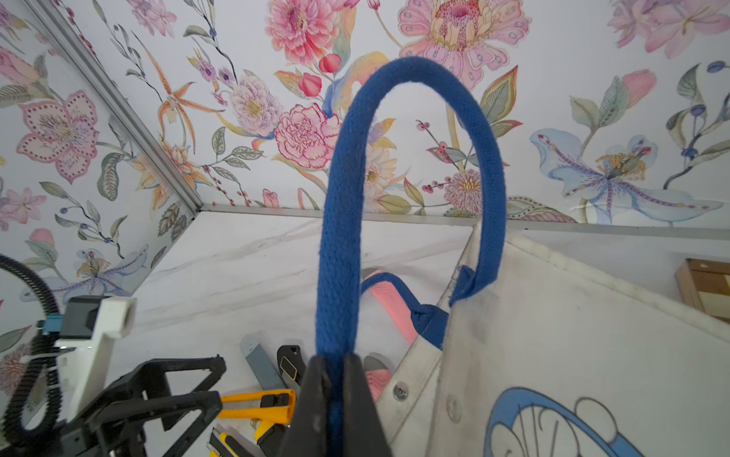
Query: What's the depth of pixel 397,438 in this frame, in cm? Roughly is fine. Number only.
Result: 15
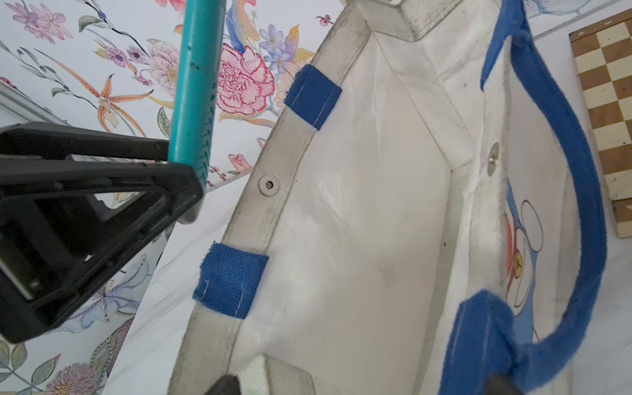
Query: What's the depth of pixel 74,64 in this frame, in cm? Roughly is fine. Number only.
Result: 73
